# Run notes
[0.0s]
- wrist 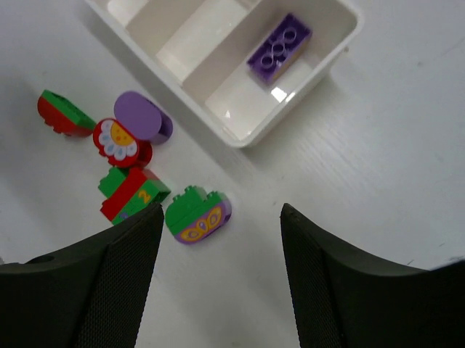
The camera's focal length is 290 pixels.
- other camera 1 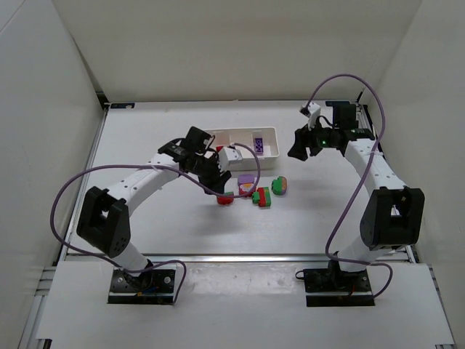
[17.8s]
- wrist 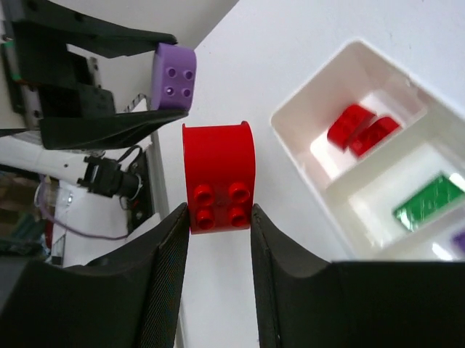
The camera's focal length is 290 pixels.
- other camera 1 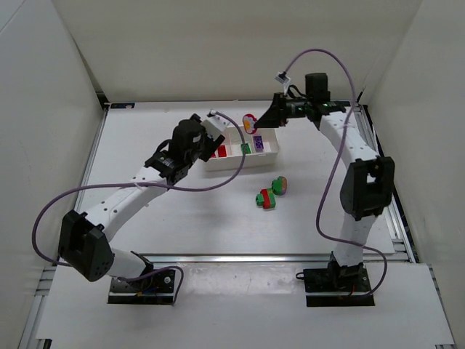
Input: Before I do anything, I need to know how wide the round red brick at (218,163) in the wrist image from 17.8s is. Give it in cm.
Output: The round red brick at (218,163) in the wrist image from 17.8s: about 3.2 centimeters.
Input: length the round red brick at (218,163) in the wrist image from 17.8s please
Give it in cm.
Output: Approximately 5.2 centimeters.
